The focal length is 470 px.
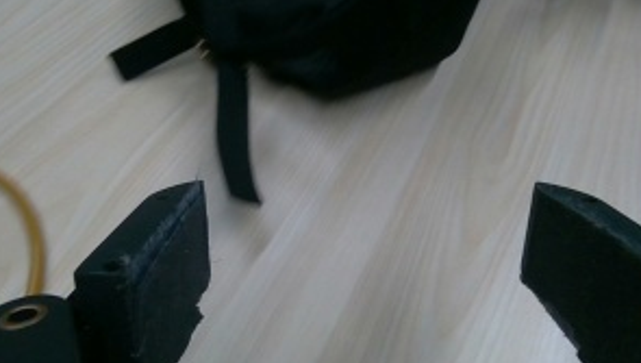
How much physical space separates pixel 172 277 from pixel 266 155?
152 millimetres

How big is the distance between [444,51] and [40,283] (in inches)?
8.53

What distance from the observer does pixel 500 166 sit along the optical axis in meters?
0.230

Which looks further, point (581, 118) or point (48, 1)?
point (48, 1)

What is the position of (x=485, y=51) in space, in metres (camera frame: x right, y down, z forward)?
(0.099, -0.078, 0.282)

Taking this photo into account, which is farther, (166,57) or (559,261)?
(166,57)

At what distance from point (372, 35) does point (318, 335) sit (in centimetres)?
12.4

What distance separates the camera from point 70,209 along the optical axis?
8.26 inches

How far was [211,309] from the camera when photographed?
0.185m

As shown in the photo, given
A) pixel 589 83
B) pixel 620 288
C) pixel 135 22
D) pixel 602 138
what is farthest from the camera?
pixel 135 22

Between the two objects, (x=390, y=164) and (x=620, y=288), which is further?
(x=390, y=164)

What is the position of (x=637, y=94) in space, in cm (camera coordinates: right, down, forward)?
(17.9, -4.9, 26.2)

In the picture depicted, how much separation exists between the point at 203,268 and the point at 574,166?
0.202m

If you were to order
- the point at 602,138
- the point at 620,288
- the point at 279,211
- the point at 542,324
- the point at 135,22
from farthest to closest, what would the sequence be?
the point at 135,22, the point at 602,138, the point at 279,211, the point at 542,324, the point at 620,288

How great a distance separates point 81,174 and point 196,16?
93 millimetres

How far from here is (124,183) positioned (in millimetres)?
219

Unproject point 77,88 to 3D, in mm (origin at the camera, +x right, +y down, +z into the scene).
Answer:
(-131, -50, 255)

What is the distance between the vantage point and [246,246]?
0.201 meters

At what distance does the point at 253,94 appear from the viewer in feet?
0.836

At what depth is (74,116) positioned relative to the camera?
0.796ft

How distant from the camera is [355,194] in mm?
218

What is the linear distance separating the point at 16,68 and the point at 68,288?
5.75 inches

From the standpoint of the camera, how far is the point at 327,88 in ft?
0.801
